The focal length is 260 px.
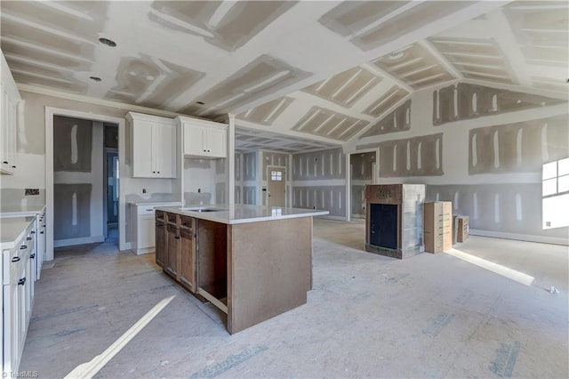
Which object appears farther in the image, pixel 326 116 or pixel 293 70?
pixel 326 116

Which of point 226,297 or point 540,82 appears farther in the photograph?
point 540,82

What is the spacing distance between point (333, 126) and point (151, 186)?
5.01 metres

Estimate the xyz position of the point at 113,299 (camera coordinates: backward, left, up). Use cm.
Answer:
(-264, 176, -113)

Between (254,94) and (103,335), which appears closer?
(103,335)

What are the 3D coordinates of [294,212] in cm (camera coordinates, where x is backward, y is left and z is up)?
(-250, -10, -22)

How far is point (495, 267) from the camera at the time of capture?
3.65m

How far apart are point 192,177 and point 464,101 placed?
6546mm

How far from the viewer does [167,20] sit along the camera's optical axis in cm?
236

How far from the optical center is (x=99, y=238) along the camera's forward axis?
5.43m

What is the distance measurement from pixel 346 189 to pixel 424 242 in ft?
13.6

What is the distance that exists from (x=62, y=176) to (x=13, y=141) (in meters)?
1.90

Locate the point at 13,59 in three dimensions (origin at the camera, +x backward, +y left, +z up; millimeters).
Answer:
(-3061, 3237, 1557)

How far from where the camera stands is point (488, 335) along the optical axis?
197cm

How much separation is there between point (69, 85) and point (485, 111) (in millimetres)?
8055

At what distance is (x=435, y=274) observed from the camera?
11.1 ft

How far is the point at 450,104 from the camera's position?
6363 millimetres

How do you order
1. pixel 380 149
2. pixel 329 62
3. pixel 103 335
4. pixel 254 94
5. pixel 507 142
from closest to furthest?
pixel 103 335
pixel 329 62
pixel 254 94
pixel 507 142
pixel 380 149

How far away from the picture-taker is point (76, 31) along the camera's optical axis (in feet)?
8.30

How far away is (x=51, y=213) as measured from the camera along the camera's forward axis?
4043mm

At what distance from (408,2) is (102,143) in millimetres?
5992

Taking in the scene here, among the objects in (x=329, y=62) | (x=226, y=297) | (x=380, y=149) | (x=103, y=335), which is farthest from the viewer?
(x=380, y=149)

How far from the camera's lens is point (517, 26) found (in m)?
3.10
